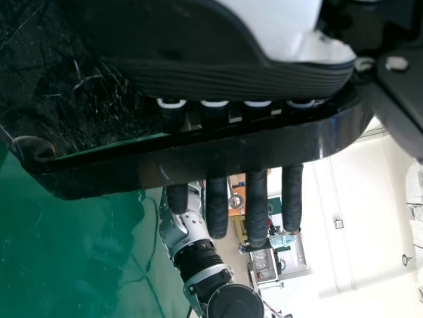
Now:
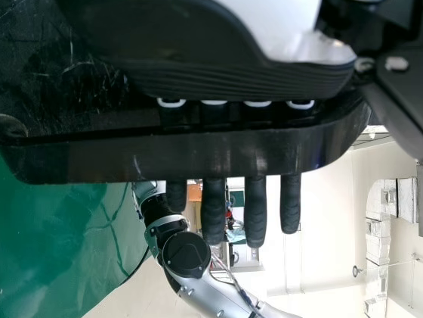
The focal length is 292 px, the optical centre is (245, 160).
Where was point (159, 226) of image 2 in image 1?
[197, 282]
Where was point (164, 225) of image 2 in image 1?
[203, 280]
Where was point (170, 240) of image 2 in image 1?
[213, 299]
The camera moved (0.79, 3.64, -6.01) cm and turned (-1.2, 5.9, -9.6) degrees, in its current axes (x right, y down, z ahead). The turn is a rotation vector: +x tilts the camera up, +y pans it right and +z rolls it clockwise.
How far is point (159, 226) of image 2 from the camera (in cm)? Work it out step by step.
Same point in image 1: (197, 282)
Lens distortion: too large to triangulate
Depth by eye: about 39.4 cm
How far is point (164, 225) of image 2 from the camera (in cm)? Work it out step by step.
Same point in image 1: (203, 280)
Lens distortion: too large to triangulate
Depth by eye: about 39.3 cm
